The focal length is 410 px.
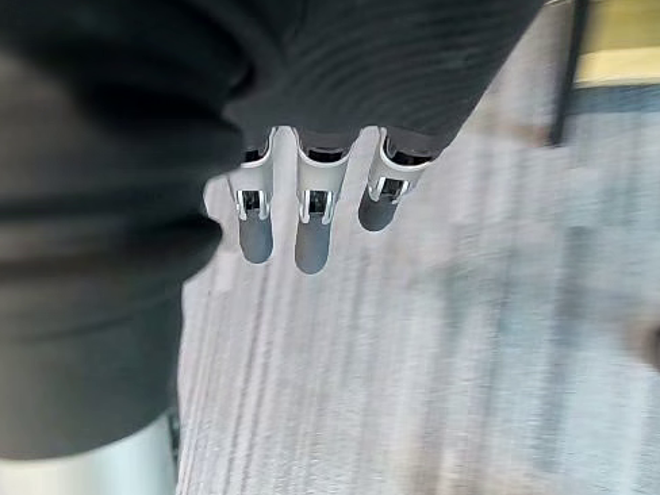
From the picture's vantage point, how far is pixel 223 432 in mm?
655

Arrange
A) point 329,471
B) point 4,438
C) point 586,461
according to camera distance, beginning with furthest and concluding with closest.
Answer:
1. point 329,471
2. point 586,461
3. point 4,438

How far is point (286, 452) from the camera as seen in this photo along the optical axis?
2.012 ft

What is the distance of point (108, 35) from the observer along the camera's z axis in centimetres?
3.9

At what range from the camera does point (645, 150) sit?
51.8cm

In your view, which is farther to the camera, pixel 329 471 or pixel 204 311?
pixel 204 311

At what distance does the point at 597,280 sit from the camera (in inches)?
20.29

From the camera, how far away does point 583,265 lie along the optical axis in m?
0.522

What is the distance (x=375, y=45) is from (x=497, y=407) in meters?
0.558

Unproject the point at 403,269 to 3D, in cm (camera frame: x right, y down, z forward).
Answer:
(10.3, 3.3, 59.3)

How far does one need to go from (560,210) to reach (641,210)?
0.079 metres

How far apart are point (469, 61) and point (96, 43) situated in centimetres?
5.6

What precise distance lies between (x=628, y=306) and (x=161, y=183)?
1.911ft

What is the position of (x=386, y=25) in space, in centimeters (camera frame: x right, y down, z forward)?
(0.8, -3.1, 6.0)

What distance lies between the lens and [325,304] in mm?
625

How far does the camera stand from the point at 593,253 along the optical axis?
521 millimetres

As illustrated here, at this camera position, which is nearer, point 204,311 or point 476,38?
point 476,38

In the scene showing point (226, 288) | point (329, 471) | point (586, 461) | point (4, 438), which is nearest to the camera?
point (4, 438)

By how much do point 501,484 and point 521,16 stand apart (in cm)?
58.5

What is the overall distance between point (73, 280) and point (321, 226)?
0.120m

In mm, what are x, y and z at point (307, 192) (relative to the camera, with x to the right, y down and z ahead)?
(-8, -19, 144)

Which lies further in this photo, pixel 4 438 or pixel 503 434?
pixel 503 434

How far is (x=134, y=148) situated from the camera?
1.75 inches
